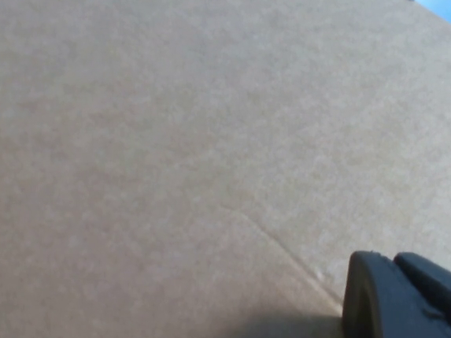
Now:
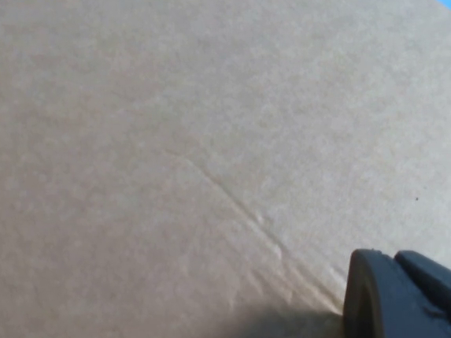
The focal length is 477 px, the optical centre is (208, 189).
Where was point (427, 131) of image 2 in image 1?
out of view
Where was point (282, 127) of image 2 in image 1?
[336, 178]
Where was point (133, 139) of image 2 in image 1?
[189, 194]
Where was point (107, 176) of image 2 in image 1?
[165, 233]
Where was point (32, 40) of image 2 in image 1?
[90, 99]
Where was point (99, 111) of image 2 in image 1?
[155, 167]
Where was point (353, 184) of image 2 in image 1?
[414, 238]
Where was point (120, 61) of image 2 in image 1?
[173, 117]
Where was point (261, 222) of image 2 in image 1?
[321, 279]
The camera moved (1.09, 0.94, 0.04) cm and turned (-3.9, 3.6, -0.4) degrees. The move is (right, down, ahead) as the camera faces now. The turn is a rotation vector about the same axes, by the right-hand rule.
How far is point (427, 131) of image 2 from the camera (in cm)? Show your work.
Same point in image 1: out of view, so can't triangulate
Depth ~ 24.2 cm
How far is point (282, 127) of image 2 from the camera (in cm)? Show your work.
Same point in image 1: (336, 178)
Lens distortion: small
Without the rotation = (336, 178) rotated by (3.9, -3.6, 0.4) degrees = (305, 147)
Parallax in x = 305 - 282 = 23 px
Pixels from centre = 305 - 208 = 97 px
Depth = (focal length * move right - pixels from centre * move ahead) / parallax = (477 * 1.09 - 97 * 0.04) / 23 = (519.93 - 3.88) / 23 = 516.05 / 23 = 22.4 cm
